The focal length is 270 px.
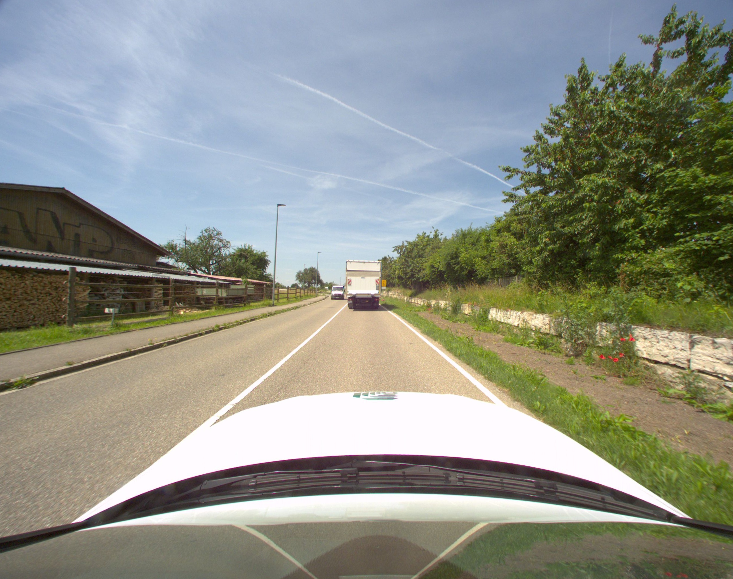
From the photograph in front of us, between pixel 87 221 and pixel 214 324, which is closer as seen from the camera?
pixel 214 324

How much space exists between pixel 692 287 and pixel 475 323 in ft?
21.4

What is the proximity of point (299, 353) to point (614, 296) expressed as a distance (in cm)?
715

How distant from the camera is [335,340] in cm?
841

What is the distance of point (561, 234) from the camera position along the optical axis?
340 inches

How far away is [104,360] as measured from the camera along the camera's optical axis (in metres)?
5.78

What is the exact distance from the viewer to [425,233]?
3397 centimetres

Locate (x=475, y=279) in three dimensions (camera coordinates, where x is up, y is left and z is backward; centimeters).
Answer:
(54, -695, -1841)

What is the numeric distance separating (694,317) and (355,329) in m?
8.50

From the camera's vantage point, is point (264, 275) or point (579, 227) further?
point (264, 275)

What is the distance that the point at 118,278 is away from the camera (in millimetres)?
13747

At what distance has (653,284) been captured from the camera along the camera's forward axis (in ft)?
20.9

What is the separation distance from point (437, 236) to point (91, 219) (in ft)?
99.6

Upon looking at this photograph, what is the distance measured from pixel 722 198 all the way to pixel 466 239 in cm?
1345

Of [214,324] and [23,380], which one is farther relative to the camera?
[214,324]

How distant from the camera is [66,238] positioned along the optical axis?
1624 centimetres

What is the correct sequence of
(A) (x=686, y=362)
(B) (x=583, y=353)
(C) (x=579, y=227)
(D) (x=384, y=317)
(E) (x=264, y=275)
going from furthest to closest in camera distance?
(E) (x=264, y=275), (D) (x=384, y=317), (C) (x=579, y=227), (B) (x=583, y=353), (A) (x=686, y=362)

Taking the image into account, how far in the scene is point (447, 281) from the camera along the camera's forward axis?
2293cm

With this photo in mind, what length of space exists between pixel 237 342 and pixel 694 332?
9828 mm

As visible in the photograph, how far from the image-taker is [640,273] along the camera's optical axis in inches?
263

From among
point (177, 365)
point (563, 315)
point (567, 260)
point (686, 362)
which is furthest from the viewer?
point (567, 260)

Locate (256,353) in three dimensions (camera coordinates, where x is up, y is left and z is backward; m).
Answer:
(-1.56, 2.76, -6.59)

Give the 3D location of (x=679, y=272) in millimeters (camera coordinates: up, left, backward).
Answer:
(325, -6854, -6096)
